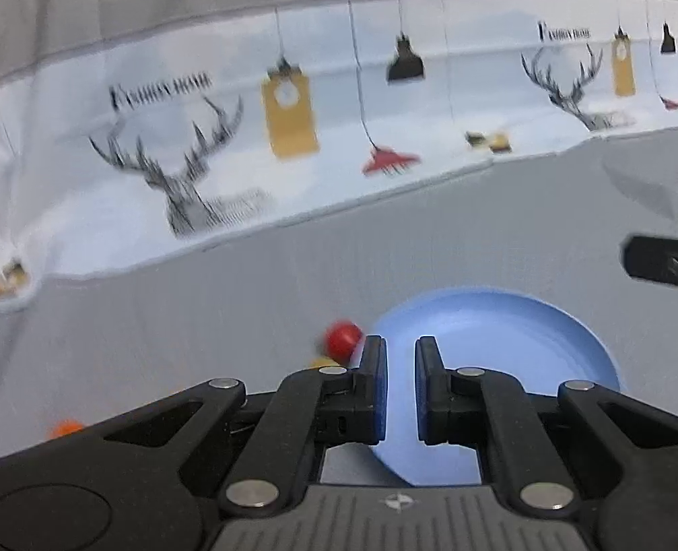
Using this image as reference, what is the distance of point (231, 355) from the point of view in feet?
1.33

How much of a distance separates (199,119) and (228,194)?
4.08 inches

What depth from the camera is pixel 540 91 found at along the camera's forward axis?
2.384 ft

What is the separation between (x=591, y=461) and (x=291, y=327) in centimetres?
36.5

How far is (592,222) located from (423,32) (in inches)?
13.66

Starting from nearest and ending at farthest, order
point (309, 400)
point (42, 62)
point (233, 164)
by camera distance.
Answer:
point (309, 400) → point (42, 62) → point (233, 164)

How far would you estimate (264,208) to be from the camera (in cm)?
56.0

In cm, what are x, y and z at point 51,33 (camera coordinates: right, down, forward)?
(-34.2, -26.2, 45.7)

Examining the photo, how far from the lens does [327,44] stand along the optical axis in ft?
1.96

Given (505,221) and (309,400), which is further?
(505,221)

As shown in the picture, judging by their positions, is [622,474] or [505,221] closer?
[622,474]

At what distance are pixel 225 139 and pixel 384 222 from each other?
0.781 ft

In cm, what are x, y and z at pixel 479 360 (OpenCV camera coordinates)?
(11.0, 6.9, 38.2)

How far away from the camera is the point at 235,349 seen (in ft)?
1.35

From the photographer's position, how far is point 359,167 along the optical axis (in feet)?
2.03

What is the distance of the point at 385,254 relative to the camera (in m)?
0.49

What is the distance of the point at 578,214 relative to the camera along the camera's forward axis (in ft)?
1.72
